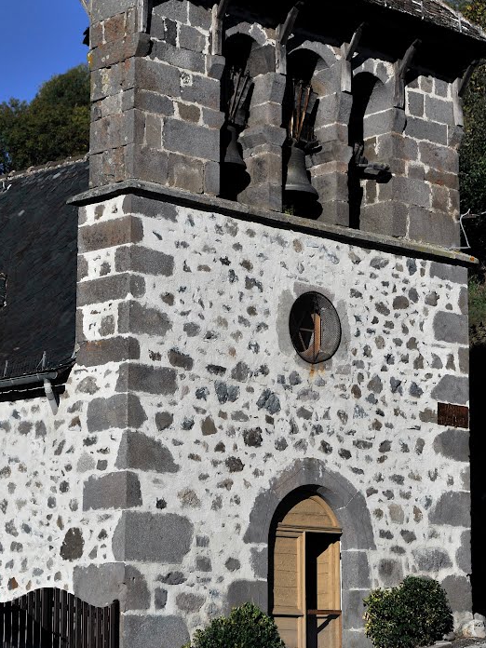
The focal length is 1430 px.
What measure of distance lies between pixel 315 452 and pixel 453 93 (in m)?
5.35

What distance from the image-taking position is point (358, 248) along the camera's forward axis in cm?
1670

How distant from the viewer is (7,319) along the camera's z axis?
17.2m

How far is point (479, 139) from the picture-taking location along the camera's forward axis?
35.2m

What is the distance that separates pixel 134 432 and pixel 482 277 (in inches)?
868

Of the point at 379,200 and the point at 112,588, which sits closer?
the point at 112,588

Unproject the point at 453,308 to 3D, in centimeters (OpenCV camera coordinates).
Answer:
(262, -19, 1770)

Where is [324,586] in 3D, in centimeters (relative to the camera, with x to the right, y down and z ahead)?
(93, 298, 1622)

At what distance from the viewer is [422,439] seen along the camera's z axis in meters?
17.0

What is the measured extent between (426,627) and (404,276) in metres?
4.11

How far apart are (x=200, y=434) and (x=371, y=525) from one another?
2.70 metres

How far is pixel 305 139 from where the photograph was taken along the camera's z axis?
56.2 ft

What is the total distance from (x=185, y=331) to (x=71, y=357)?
1.23m

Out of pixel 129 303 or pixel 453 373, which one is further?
pixel 453 373

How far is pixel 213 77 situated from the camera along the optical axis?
15615 millimetres

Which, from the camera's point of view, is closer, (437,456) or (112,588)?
(112,588)

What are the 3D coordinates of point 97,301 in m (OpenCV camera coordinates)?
(-1.51, -0.24, 14.73)

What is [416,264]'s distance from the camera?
17287 mm

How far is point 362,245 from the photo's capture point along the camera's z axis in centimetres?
1673

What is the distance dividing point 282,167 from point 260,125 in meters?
0.60

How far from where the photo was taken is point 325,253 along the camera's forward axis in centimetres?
1631
